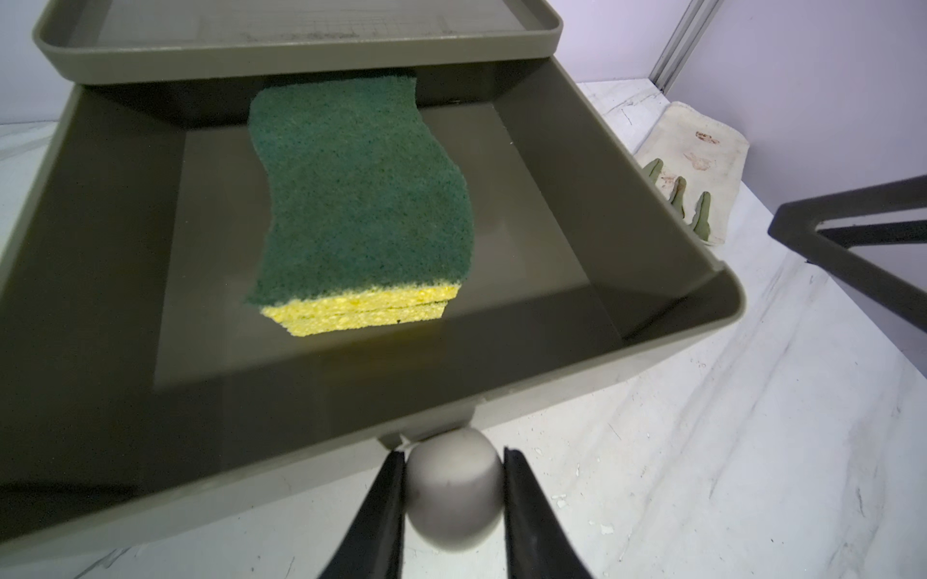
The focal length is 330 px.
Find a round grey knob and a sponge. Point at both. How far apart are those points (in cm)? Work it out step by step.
Round grey knob: pixel (453, 495), depth ≈ 7.9 cm
Sponge: pixel (361, 199), depth ≈ 11.0 cm
Gap across the image ≈ 8.1 cm
Depth gap = 11.0 - 7.9 = 3.1 cm
Total distance = sqrt(gap across the image^2 + depth gap^2) = sqrt(8.1^2 + 3.1^2) = 8.7 cm
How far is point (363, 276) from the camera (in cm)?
9.8
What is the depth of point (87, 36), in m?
0.118
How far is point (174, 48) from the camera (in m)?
0.112
